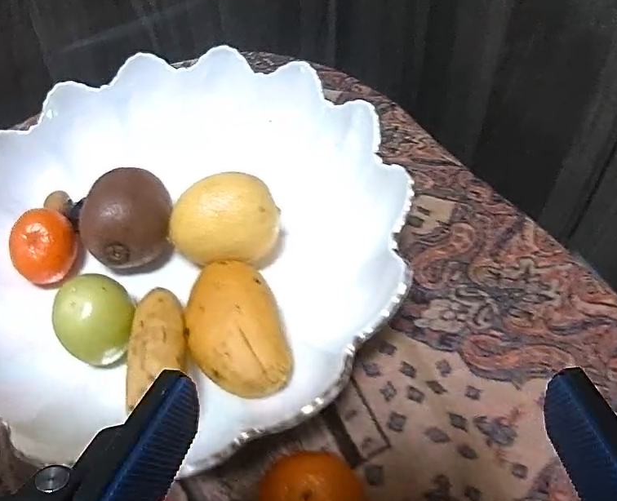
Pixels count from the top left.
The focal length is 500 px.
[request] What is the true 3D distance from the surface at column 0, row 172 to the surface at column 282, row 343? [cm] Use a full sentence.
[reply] The straight-line distance between the surface at column 0, row 172 and the surface at column 282, row 343 is 22.6 centimeters.
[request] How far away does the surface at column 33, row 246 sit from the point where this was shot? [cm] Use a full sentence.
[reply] The surface at column 33, row 246 sits 27.3 centimeters from the camera.
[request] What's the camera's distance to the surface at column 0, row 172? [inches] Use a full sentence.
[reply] In this image, the depth of the surface at column 0, row 172 is roughly 11.5 inches.
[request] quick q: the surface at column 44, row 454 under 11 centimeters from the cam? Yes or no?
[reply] no
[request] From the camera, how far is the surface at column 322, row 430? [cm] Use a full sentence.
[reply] The estimated depth of the surface at column 322, row 430 from the camera is 24.5 centimeters.
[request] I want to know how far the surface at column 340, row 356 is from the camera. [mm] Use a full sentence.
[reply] Along the camera's viewing axis, the surface at column 340, row 356 is 215 millimeters out.
